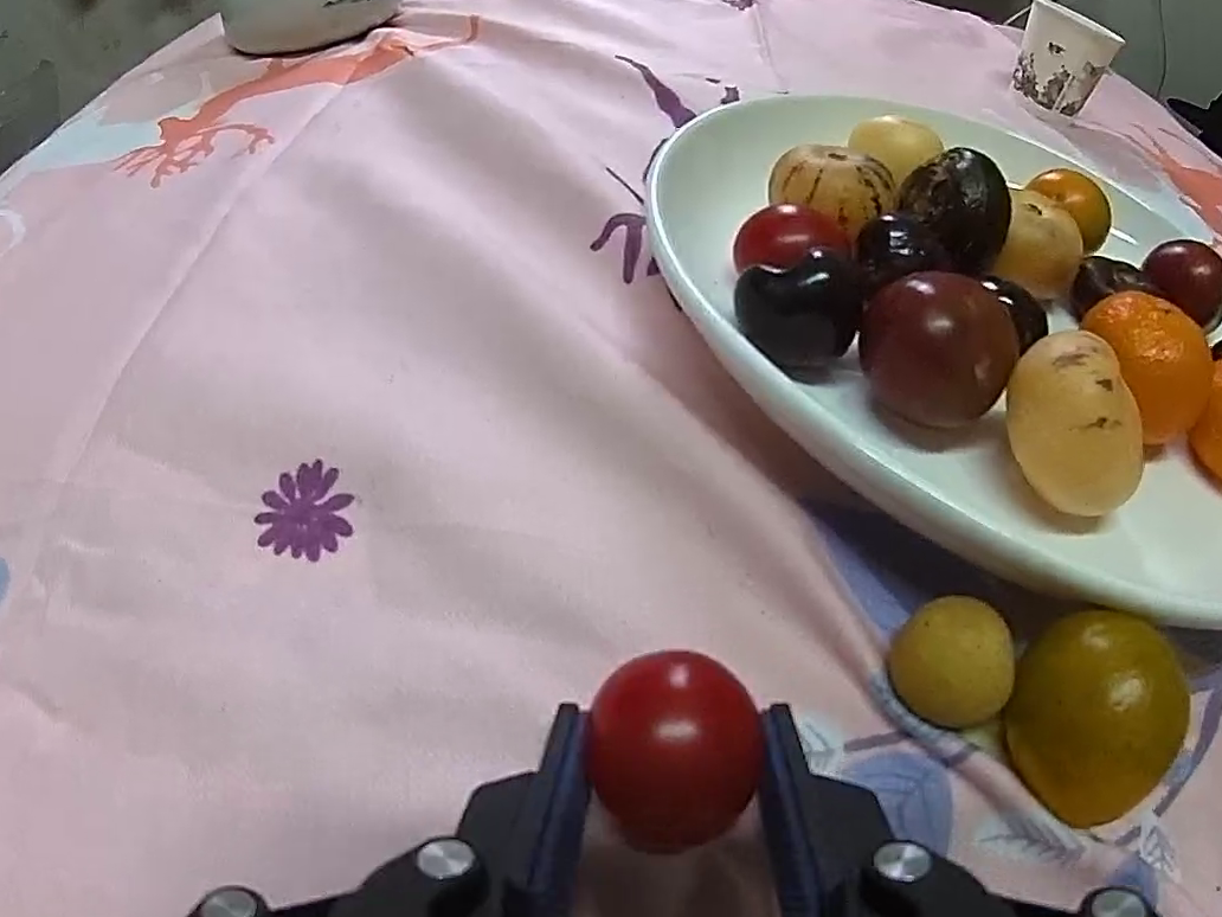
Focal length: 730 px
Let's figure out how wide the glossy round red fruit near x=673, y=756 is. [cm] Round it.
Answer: about 3 centimetres
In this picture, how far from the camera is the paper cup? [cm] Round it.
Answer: about 35 centimetres
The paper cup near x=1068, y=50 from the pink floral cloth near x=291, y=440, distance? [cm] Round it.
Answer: about 50 centimetres
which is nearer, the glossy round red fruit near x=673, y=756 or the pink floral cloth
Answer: the glossy round red fruit
